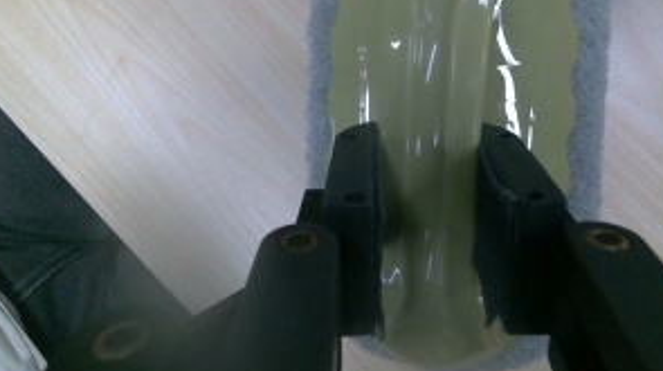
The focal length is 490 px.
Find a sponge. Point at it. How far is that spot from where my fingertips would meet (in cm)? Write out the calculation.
Where the fingertips would meet: pixel (417, 163), depth ≈ 11.2 cm
Sponge: pixel (461, 1), depth ≈ 9.6 cm
Ahead = object depth - fingertip depth = 9.6 - 11.2 = -1.6 cm
Right of the fingertips ≈ 0.7 cm
Down from the fingertips ≈ -3.3 cm
Distance = √(ahead² + right² + down²) = √((-1.6)² + 0.7² + (-3.3)²) = 3.7 cm
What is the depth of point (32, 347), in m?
0.35
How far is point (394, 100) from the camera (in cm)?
10.4
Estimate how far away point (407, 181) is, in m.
0.10
